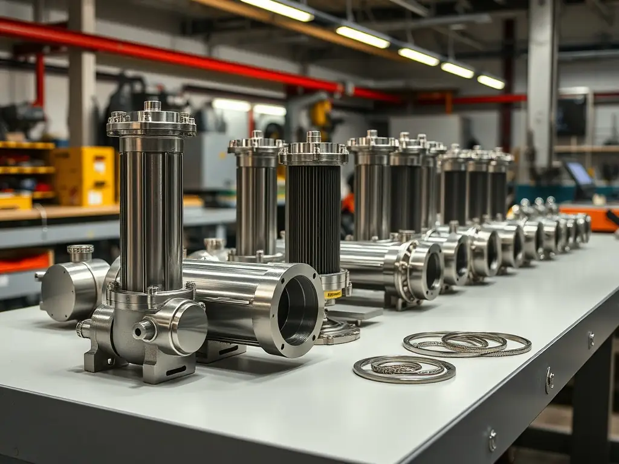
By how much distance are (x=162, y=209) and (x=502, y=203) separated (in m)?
1.87

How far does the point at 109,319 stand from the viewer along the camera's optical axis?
1.04 meters

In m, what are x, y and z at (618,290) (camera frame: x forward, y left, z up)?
(1.87, -0.83, -0.16)

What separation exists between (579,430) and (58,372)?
1899 millimetres

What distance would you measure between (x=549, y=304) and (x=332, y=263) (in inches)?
23.4

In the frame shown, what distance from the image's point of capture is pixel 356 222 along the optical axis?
178 centimetres

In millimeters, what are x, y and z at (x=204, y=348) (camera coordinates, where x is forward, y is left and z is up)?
(1106, 166, -184)

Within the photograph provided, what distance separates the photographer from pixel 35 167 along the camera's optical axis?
4.94m

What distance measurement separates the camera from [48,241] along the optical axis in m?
4.27

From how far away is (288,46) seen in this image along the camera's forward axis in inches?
397

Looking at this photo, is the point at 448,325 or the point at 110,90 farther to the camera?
the point at 110,90

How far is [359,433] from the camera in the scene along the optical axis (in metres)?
0.79

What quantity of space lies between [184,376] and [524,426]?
53cm

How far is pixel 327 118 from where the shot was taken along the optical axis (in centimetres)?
829

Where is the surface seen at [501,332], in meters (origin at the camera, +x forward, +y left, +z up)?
(1.33, -0.37, -0.19)

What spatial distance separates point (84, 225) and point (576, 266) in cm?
319

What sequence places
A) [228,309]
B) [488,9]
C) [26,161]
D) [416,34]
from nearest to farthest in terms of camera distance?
[228,309], [26,161], [488,9], [416,34]

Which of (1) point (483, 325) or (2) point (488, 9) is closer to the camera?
(1) point (483, 325)

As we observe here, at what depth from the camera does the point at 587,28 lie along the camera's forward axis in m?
9.65

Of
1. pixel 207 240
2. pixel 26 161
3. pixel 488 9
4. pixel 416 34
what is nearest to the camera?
pixel 207 240

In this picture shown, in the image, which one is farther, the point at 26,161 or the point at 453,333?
the point at 26,161

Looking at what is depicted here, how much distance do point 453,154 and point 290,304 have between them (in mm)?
1291

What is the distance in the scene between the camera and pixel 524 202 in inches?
109
